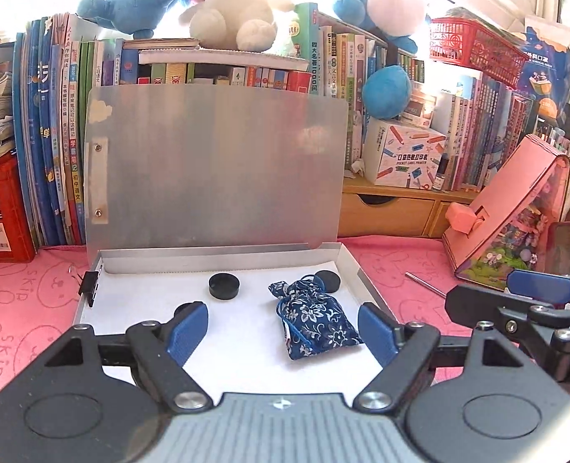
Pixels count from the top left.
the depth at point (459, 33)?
40.4 cm
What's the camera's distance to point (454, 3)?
46.1 cm
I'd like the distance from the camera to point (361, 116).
44.5 cm
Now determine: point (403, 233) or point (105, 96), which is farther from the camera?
Point (403, 233)
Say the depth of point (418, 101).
40.8 cm
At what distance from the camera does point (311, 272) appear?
38.0 cm
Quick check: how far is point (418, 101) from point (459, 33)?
18.8 cm
